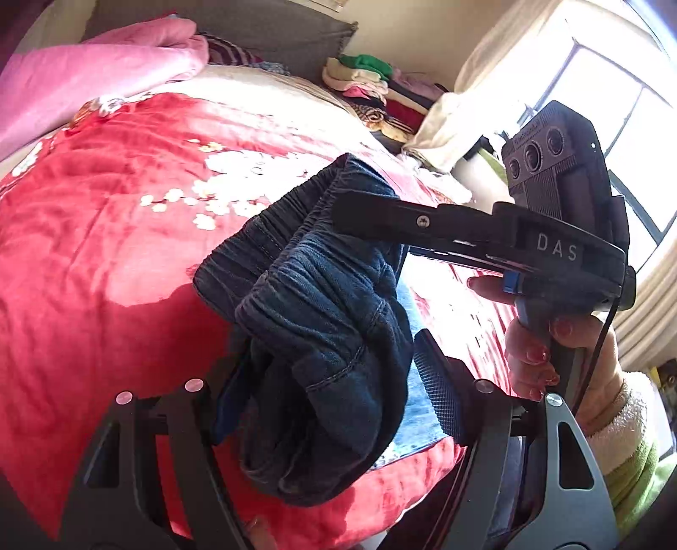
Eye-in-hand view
Which is at a greater distance from the camera, the spot at pixel <255, 323> or the spot at pixel <222, 191>? Answer in a sentence.

The spot at pixel <222, 191> sits farther back.

Depth to the spot at pixel <352, 418>, please. (Unit: cm) Answer in a sentence.

The camera is 8.3 centimeters from the spot at pixel <352, 418>.

I'm wondering how far the spot at pixel <426, 360> is from the spot at pixel <222, 191>. (Unit: cm) Tell me briefly.

Roughly 28.3 centimeters.

Depth of the spot at pixel <248, 307> from the viewer (cm)? Tell me briefly.

Around 8.2 centimeters.

If I'm looking through this camera, how far away is the spot at pixel <426, 360> (cm)? Tell me briefly.

9.9 centimeters or so.

